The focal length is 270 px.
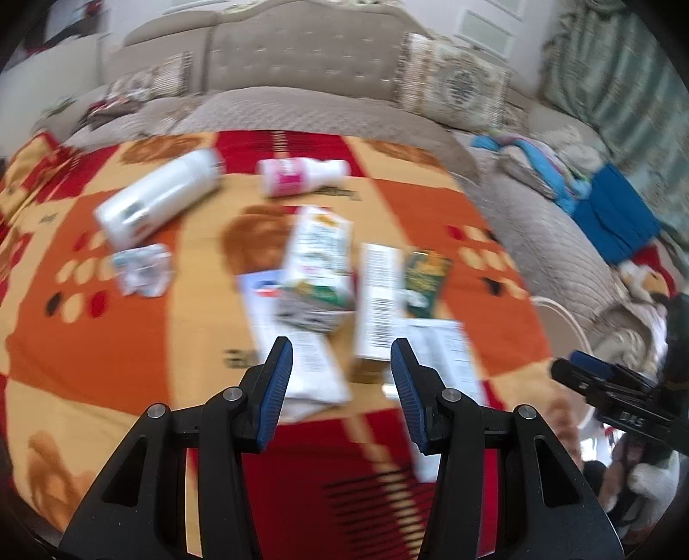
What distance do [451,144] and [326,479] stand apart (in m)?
1.26

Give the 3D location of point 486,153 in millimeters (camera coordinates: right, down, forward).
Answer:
(744, -652, 1091)

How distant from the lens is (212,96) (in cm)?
106.5

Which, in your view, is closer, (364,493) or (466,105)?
(364,493)

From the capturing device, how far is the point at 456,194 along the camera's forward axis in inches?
16.72

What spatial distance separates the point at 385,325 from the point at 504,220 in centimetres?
105.9

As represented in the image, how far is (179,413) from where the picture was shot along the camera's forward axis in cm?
7.0

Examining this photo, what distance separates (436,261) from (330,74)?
140.5cm

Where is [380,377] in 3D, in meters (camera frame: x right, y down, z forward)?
(0.029, 0.070, 0.185)

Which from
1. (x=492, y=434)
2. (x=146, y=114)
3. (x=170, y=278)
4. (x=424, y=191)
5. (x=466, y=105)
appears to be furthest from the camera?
(x=466, y=105)

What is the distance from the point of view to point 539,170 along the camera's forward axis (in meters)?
0.80

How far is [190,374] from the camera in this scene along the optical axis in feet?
0.57

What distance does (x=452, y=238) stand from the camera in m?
0.33

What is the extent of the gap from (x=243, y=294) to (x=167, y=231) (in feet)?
0.49

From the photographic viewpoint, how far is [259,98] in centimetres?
94.0

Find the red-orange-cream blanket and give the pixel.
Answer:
(86, 336)

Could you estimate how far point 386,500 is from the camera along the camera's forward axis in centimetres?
13.9

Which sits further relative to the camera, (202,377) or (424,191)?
(424,191)
